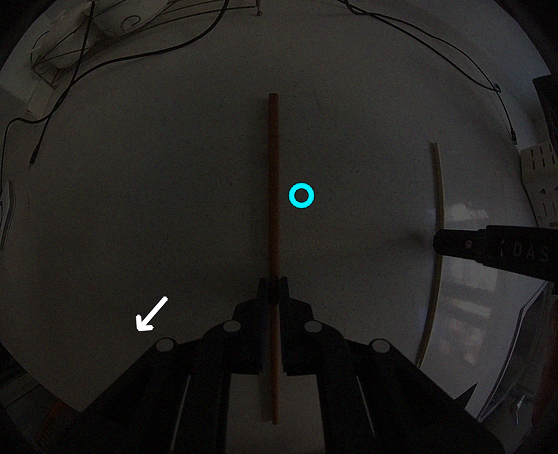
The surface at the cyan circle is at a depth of 0.14 meters.
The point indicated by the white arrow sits 0.13 meters from the camera.
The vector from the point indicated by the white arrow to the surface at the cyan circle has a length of 0.15 meters.
